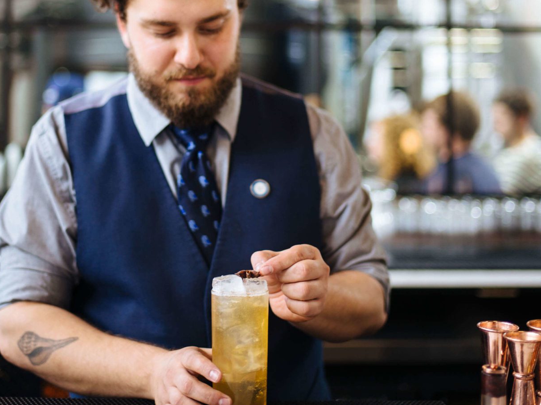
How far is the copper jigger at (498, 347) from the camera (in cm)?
88.2
